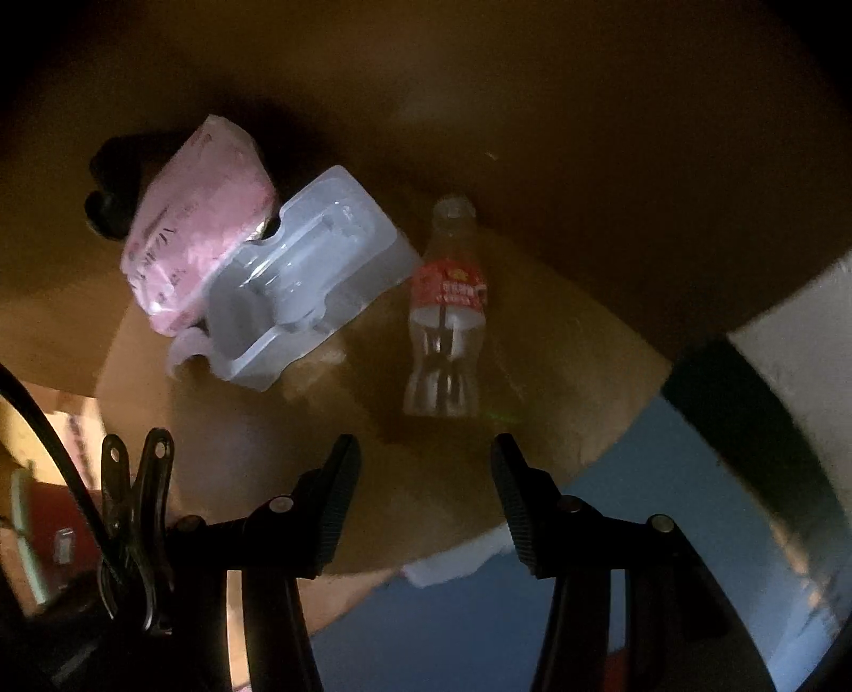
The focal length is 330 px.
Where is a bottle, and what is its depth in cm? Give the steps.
Location: (448, 309)
Edge pixels: (410, 304), (486, 308)
Apparent size = sqrt((486 - 410)^2 + (308 - 304)^2) = 76 px
True size: about 3.0 cm
Distance = focal length * true size / apparent size = 330 * 3.0 / 76 = 13.0 cm
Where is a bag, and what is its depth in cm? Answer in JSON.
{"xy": [197, 224], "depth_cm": 14.4}
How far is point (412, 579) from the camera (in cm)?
21.8
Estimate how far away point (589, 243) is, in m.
0.101
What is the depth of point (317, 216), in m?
0.147
